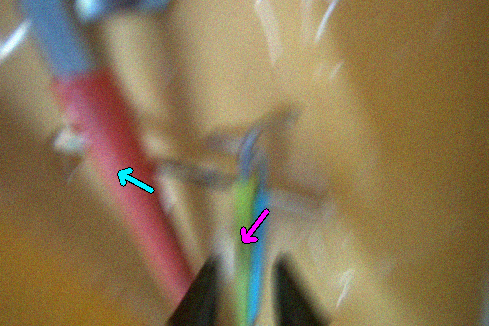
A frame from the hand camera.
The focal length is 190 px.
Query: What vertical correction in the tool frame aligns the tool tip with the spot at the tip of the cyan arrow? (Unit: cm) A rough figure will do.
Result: up: 6 centimetres
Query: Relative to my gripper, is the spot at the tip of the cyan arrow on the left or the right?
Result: left
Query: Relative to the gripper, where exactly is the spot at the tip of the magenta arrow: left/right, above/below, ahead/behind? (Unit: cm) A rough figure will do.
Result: left: 0 centimetres, up: 1 centimetre, forward: 1 centimetre
